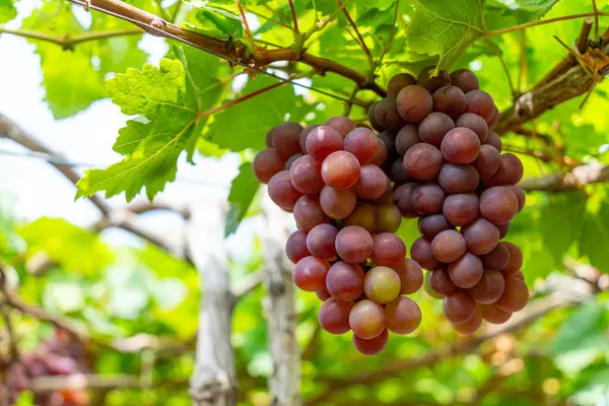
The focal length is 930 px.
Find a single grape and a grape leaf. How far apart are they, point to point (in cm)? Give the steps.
Single grape: pixel (423, 161), depth ≈ 49.8 cm
Grape leaf: pixel (160, 126), depth ≈ 53.9 cm
Difference in the image plane ≈ 14.8 cm
Depth difference = 53.9 − 49.8 = 4.1 cm
Total distance = √(difference in the image plane² + depth difference²) = √(14.8² + 4.1²) = 15.4 cm
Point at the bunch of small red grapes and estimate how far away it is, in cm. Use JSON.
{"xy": [456, 192], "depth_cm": 49.5}
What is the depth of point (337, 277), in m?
0.476
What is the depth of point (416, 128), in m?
0.517
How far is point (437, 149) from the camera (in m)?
0.503
